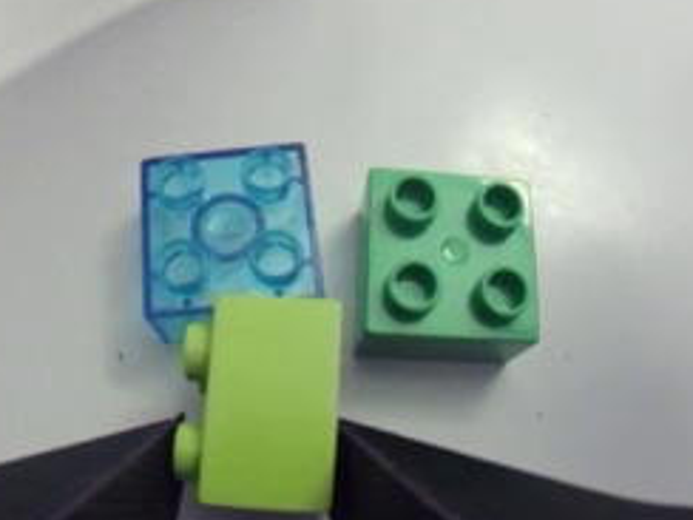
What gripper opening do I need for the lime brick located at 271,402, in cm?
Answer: Just about 2.1 centimeters.
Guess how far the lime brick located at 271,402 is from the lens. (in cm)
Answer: Looks like 9.9 centimeters.
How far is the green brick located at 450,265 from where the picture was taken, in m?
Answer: 0.109 meters from the camera.
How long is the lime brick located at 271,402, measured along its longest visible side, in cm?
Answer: It comes to about 3.4 centimeters.
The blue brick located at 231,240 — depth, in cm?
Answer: Approximately 11.4 centimeters.
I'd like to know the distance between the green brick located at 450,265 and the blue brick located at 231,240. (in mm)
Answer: It comes to 39 millimeters.
